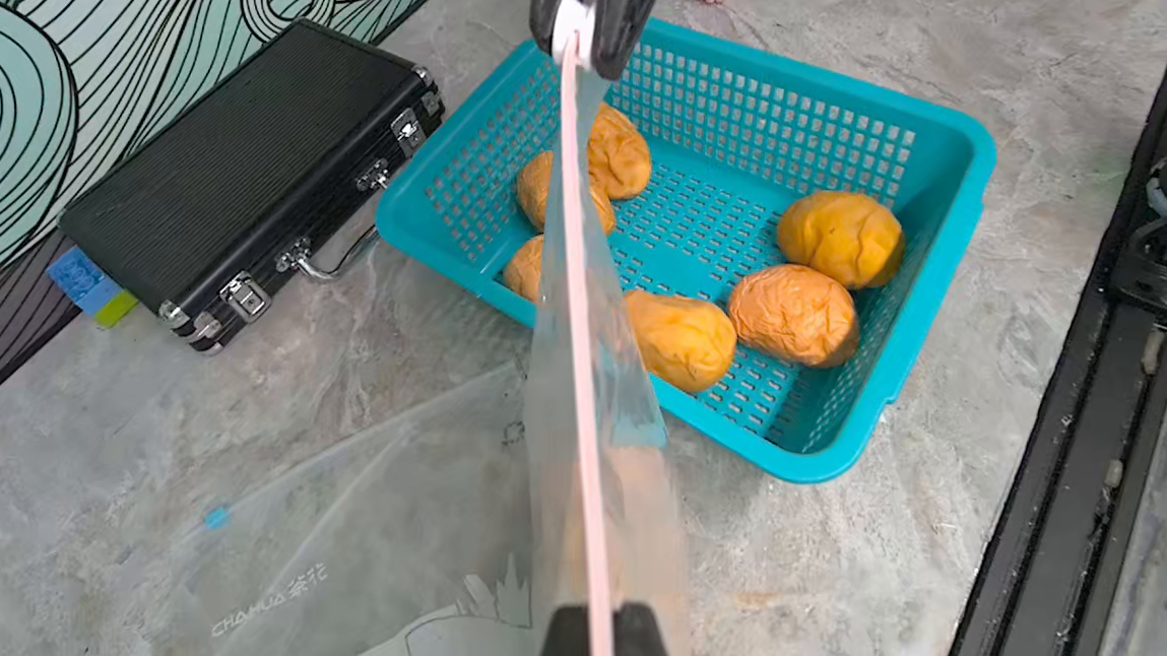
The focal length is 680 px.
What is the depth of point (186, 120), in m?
0.655
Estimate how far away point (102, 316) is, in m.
0.597
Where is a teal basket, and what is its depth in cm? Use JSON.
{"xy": [759, 128], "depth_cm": 53.6}
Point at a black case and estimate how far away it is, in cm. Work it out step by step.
Position in the image: (277, 153)
Opposite edges: (132, 292), (376, 48)
Size in the image = √((376 - 132)² + (292 - 48)²) = 345 px
Actual size ≈ 29.0 cm
Depth = focal length · actual size / size in the image = 680 · 29.0 / 345 = 57.2 cm
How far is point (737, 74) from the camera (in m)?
0.521
